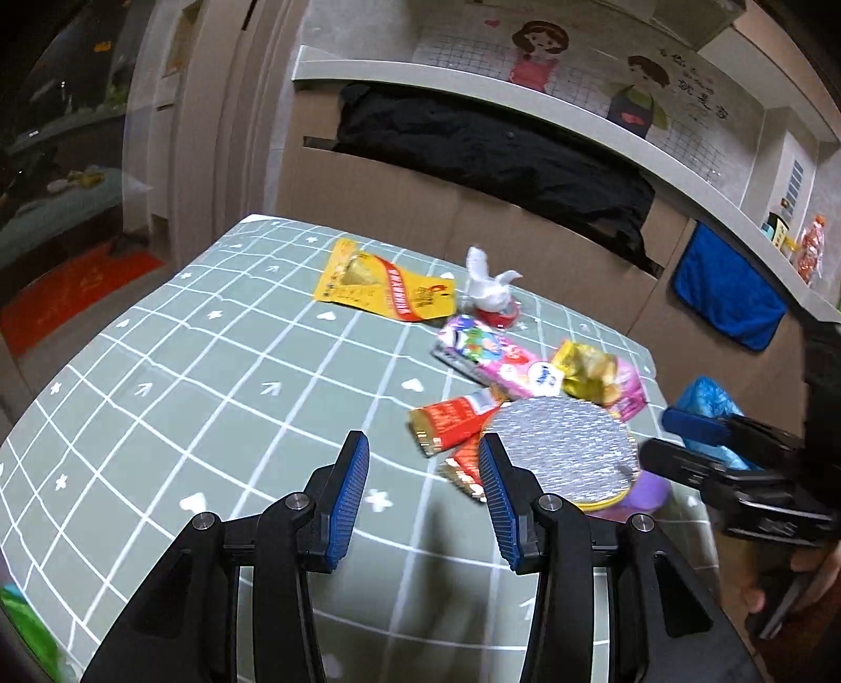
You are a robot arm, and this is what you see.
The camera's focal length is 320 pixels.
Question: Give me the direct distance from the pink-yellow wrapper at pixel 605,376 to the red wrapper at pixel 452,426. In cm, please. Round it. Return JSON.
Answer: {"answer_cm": 14}

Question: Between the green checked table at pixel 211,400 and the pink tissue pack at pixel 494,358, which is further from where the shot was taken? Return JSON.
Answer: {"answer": "pink tissue pack"}

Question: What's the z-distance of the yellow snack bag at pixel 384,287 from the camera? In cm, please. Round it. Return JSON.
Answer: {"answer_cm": 34}

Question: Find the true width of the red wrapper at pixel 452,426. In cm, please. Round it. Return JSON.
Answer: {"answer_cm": 3}

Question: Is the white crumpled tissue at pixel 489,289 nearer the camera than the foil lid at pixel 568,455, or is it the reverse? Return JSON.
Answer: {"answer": "foil lid"}

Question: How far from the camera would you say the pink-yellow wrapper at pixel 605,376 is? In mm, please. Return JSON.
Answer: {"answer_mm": 234}

